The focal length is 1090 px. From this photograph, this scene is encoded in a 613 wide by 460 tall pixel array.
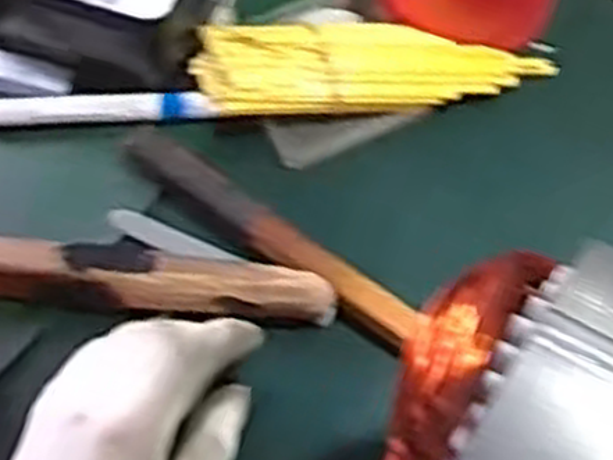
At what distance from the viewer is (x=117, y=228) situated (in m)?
0.585

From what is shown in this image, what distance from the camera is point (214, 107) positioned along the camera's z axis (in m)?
0.600

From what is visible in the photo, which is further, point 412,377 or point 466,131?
point 466,131

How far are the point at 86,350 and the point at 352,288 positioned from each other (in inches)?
5.22

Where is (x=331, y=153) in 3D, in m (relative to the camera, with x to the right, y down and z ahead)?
(0.014, -0.043, 0.609)

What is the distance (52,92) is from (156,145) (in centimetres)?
8.0

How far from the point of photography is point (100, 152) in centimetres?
60.3

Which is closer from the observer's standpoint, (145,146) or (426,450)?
(426,450)

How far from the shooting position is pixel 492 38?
0.619 metres

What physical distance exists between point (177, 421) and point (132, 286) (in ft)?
0.320

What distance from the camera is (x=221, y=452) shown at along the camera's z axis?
0.489 m

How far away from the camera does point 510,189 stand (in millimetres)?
606

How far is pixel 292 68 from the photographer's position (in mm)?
593

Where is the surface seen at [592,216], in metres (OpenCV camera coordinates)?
(0.159, -0.008, 0.598)

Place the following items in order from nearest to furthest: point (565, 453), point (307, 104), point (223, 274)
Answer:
point (565, 453) → point (223, 274) → point (307, 104)

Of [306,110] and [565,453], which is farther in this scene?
[306,110]

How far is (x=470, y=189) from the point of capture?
1.997ft

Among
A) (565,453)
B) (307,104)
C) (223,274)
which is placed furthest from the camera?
(307,104)

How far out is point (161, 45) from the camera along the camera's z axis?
586 millimetres

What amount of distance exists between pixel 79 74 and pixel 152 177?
0.277 feet

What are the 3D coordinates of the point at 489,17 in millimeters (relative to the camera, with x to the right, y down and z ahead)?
(104, -120, 616)

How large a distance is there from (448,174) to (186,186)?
14.6 cm

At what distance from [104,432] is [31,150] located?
21.4 cm
